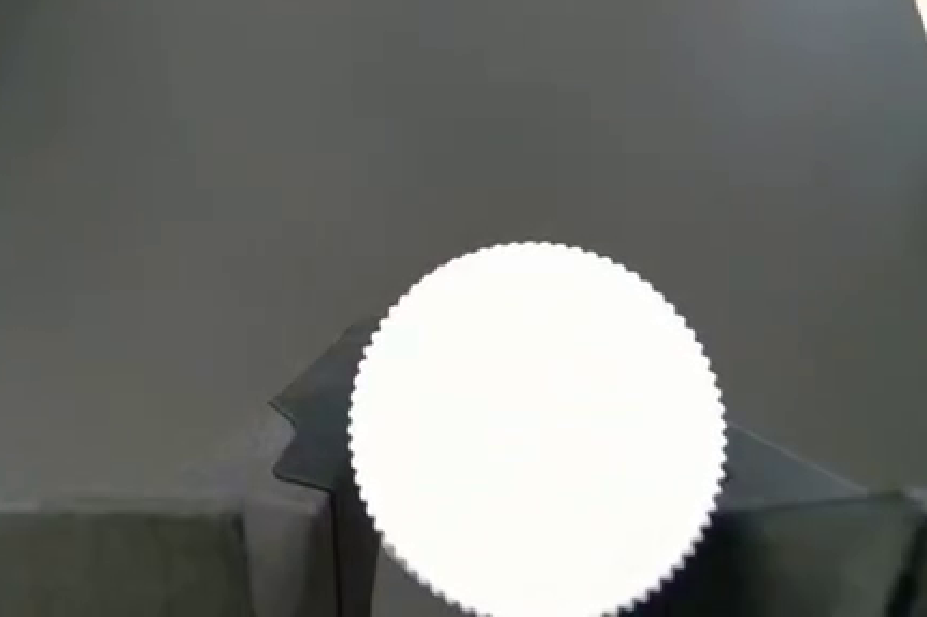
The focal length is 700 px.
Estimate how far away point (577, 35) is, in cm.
34.6
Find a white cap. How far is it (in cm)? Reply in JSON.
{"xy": [540, 411], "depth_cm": 5.6}
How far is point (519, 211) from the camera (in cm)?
29.5
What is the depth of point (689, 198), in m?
0.302
